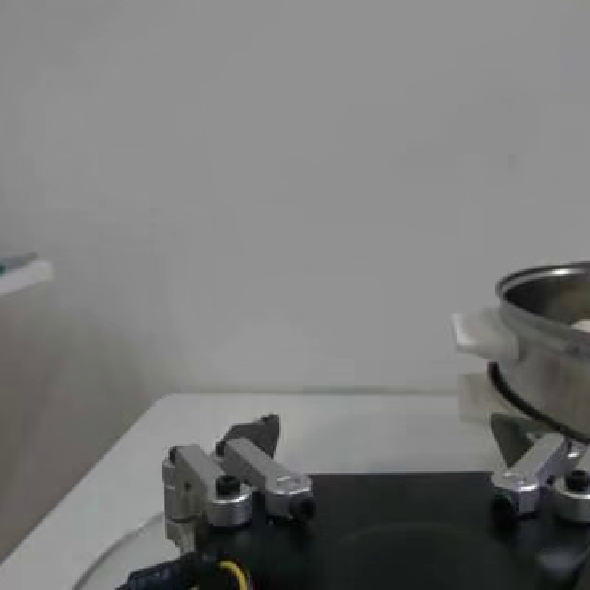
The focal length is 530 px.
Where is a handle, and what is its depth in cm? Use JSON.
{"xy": [484, 339], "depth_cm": 39.3}
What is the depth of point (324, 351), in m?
0.756
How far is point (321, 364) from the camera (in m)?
0.761
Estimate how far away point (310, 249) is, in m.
0.720
